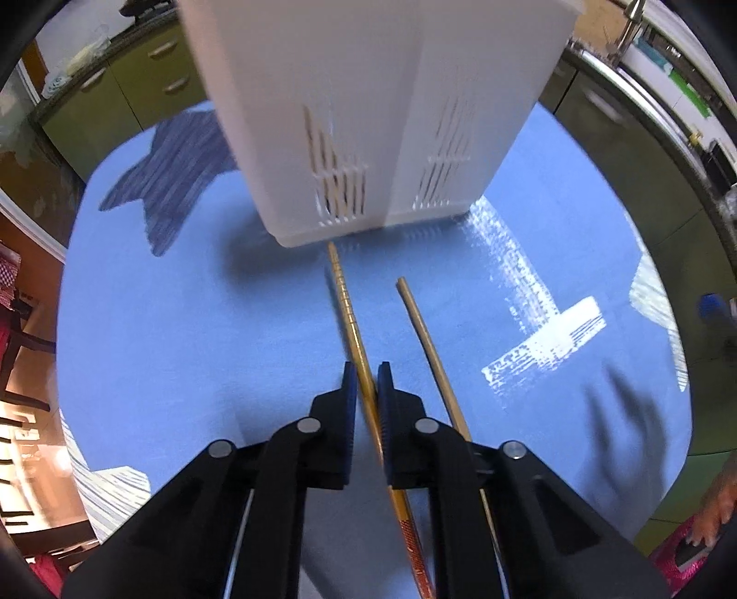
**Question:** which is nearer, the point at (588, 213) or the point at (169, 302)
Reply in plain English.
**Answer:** the point at (169, 302)

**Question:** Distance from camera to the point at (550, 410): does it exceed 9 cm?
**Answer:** Yes

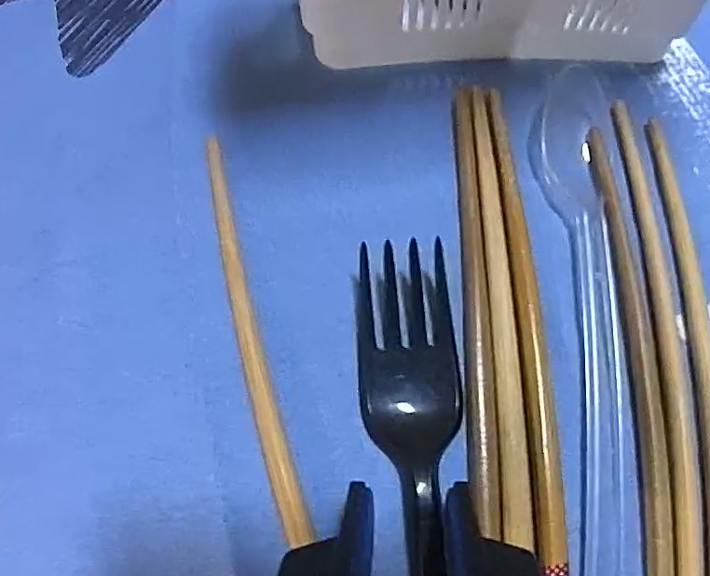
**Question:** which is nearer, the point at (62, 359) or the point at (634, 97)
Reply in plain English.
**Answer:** the point at (62, 359)

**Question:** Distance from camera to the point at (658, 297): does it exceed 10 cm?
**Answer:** Yes

